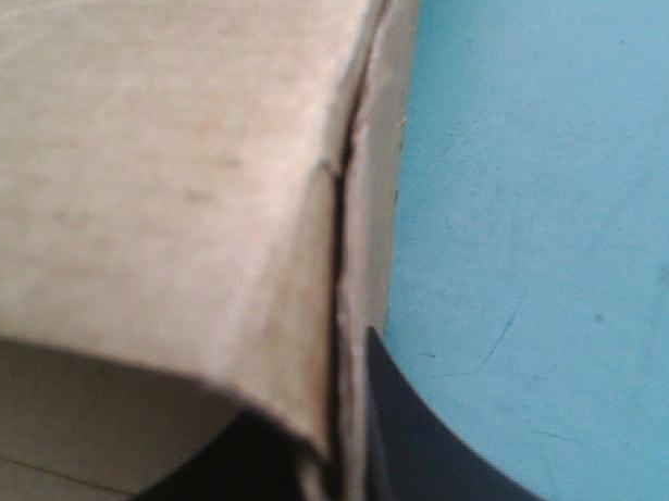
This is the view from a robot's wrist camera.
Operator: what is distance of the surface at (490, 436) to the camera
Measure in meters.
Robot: roughly 0.216 meters
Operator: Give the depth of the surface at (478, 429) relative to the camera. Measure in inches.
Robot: roughly 8.6 inches
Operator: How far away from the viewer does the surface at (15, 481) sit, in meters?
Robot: roughly 0.213 meters
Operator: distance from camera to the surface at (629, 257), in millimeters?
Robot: roughly 243 millimeters
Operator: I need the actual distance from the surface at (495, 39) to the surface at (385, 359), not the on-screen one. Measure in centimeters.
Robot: roughly 26.4 centimeters
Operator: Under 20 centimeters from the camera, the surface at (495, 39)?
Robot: no
